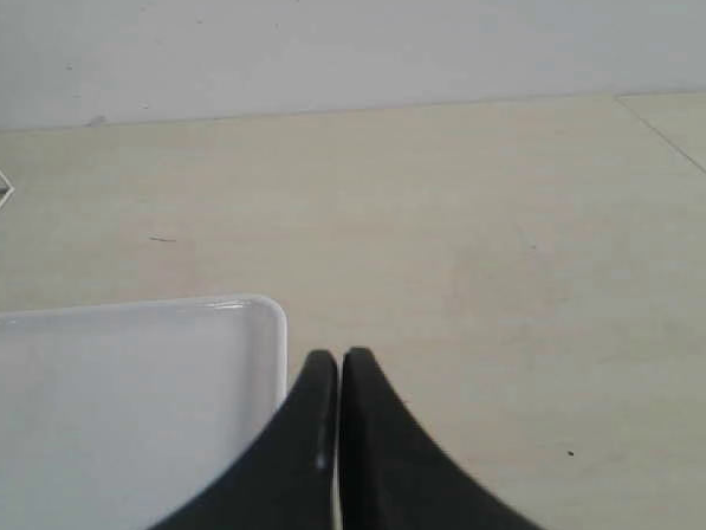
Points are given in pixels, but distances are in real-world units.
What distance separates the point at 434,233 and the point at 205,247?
0.182m

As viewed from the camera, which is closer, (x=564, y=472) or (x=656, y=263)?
(x=564, y=472)

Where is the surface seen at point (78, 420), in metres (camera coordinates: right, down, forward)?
(-0.151, 0.085, 0.327)

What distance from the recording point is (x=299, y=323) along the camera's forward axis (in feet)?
1.265

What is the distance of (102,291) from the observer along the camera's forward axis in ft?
1.369

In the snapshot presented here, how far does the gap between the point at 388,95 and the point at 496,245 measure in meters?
0.283

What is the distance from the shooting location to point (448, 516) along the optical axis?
0.066m

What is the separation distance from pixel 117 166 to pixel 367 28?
0.292 m

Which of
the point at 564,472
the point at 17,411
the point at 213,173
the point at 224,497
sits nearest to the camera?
the point at 224,497

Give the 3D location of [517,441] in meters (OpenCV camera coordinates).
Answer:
(0.086, 0.092, 0.313)

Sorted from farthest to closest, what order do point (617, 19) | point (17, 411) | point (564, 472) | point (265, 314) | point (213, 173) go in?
1. point (617, 19)
2. point (213, 173)
3. point (265, 314)
4. point (17, 411)
5. point (564, 472)

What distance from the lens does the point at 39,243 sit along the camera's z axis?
18.37 inches

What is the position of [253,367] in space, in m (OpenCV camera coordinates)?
(-0.060, 0.061, 0.354)

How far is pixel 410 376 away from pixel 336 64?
403 millimetres

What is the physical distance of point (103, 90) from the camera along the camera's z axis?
630 millimetres

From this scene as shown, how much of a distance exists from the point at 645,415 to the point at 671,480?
0.127 feet

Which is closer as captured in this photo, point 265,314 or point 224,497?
point 224,497

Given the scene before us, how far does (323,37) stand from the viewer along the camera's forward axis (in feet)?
1.996

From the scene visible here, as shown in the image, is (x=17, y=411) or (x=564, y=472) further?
(x=17, y=411)

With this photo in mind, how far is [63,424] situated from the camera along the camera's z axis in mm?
325

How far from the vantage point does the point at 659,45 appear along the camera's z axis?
2.112 feet

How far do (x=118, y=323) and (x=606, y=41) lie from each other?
572 mm

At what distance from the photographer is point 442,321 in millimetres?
386
